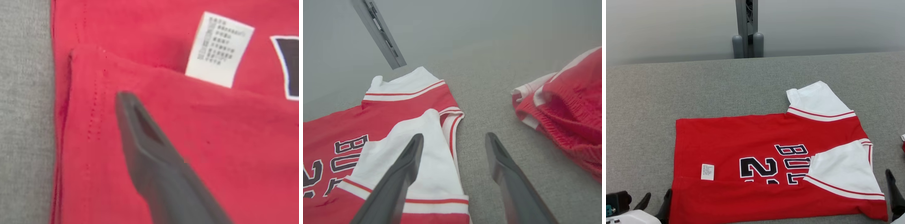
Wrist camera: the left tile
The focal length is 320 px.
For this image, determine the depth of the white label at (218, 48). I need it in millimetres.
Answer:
170 millimetres.
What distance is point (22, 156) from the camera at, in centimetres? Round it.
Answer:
13 centimetres.
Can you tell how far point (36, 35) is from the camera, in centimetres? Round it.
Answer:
15 centimetres.
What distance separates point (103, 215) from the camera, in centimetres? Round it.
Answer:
14 centimetres.
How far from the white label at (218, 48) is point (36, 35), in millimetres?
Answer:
91 millimetres.
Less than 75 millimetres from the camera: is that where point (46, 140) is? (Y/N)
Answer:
N.
